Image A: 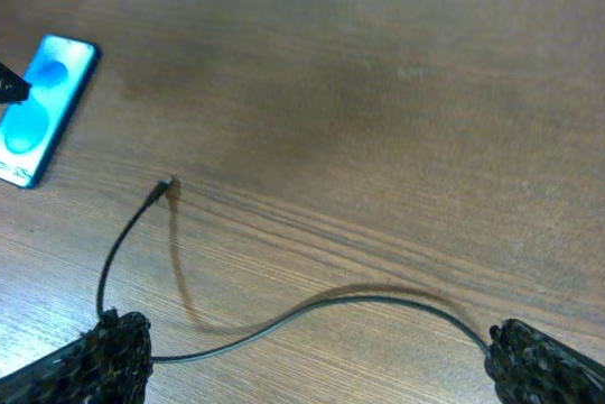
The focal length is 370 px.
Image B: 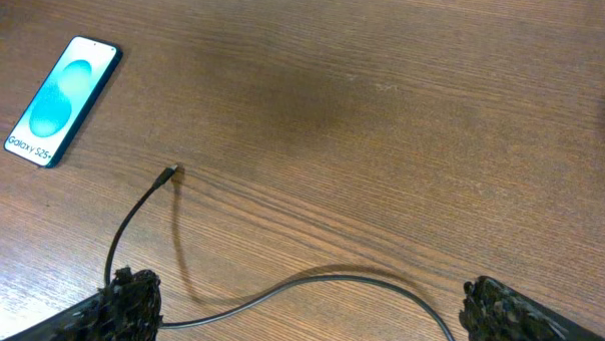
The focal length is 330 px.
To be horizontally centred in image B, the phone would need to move right.
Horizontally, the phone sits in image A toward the left.
